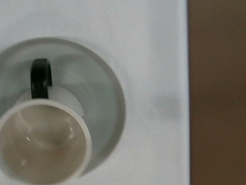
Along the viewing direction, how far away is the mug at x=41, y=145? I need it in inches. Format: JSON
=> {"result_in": 13.4}
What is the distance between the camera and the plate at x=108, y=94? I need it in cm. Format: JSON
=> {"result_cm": 34.5}
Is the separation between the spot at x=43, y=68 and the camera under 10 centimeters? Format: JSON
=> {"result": false}
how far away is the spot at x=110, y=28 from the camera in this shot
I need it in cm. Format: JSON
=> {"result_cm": 32.9}
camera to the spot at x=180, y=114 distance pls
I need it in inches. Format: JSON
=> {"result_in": 14.6}
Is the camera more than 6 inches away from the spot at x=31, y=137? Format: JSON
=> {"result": true}
